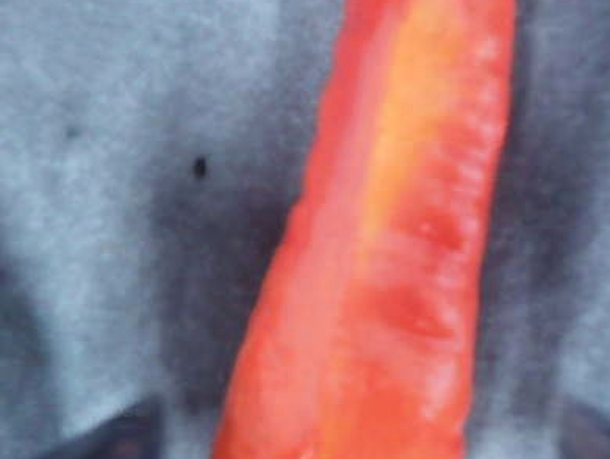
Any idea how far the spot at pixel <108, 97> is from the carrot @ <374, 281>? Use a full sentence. The vector from the spot at pixel <108, 97> to the carrot @ <374, 281> has a length of 6.2 cm.
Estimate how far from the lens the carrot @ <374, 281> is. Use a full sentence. Judging by eye, the carrot @ <374, 281> is 10.6 cm from the camera.
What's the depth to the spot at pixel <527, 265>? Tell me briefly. The depth of the spot at pixel <527, 265> is 12.9 cm.
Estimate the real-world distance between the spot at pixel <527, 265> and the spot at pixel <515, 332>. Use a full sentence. Measured in 3D, the distance from the spot at pixel <527, 265> to the spot at pixel <515, 332> is 1.3 cm.
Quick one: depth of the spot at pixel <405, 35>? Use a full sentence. Relative to the camera, the spot at pixel <405, 35> sits at a depth of 10.8 cm.
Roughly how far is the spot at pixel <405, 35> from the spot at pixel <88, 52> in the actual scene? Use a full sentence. From the spot at pixel <405, 35> to the spot at pixel <88, 52> it is 6.0 cm.
